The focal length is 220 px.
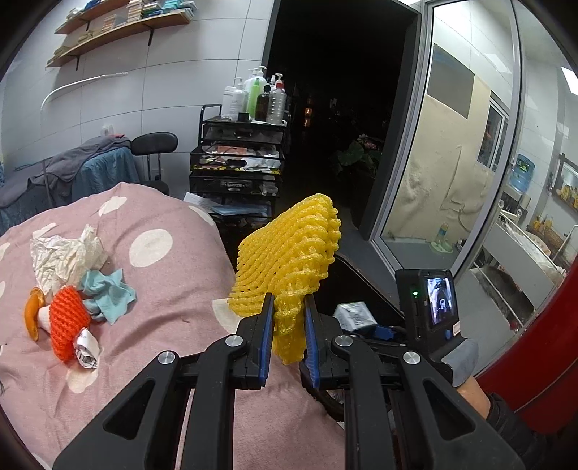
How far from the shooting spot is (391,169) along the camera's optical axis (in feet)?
4.663

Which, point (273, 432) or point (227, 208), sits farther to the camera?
point (227, 208)

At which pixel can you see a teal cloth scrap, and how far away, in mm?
(108, 293), 196 mm

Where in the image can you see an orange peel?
(33, 315)

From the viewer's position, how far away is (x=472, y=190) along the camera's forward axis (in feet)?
5.247

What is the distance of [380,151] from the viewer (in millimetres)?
2152

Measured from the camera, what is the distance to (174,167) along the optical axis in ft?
4.056

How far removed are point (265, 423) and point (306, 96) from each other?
318.9 centimetres

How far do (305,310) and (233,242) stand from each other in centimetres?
98.7

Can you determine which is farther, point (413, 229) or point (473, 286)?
point (413, 229)

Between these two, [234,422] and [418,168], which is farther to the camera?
[418,168]

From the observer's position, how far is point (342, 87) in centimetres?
218.1

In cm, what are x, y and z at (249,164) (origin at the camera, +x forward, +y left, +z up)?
(73.1, 14.1, 27.2)

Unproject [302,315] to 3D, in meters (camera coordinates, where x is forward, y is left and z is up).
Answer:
(0.108, -0.006, -0.037)

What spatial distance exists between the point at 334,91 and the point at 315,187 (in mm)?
1282

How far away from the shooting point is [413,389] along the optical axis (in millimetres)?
49

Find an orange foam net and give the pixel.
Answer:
(69, 324)

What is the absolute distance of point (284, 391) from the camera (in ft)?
0.558

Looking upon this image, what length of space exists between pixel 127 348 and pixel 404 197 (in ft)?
5.904

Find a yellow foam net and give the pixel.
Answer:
[289,253]

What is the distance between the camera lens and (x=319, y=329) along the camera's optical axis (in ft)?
0.283

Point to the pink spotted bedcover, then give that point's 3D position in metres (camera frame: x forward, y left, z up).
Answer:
(173,282), at (0.221, 0.129, -0.044)
